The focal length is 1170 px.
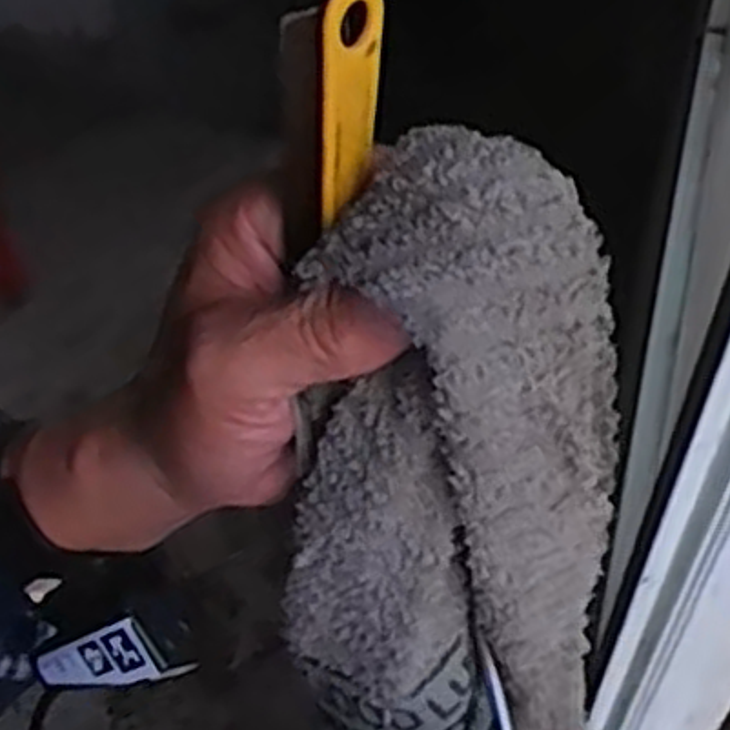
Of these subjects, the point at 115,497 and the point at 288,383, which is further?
the point at 115,497

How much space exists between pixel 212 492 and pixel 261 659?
1267mm

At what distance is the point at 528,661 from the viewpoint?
1.270ft

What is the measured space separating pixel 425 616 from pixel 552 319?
0.364 ft

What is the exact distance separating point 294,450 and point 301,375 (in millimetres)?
45

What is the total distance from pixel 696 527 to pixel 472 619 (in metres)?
0.131

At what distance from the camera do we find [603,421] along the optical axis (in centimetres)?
32.9

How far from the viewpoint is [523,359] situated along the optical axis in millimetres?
288

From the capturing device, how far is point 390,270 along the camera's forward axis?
27.6 cm

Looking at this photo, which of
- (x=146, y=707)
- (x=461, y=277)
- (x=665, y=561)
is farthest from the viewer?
(x=146, y=707)

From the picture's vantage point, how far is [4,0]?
7.061ft

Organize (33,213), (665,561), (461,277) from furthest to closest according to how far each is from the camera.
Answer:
(33,213), (665,561), (461,277)

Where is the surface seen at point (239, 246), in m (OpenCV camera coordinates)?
(-0.035, -0.032, 0.322)

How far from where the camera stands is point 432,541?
331 millimetres

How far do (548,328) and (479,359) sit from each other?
0.023 meters

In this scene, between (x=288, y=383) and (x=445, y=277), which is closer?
(x=445, y=277)

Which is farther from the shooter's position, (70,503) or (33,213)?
(33,213)

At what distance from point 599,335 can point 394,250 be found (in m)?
0.063

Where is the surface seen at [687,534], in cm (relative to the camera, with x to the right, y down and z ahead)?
(13.0, 6.9, 47.2)

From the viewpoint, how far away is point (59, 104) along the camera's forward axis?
2.253 metres

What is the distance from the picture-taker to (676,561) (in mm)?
491

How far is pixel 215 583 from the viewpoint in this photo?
5.131ft

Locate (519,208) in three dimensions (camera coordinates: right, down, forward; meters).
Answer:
(0.036, -0.036, 0.275)
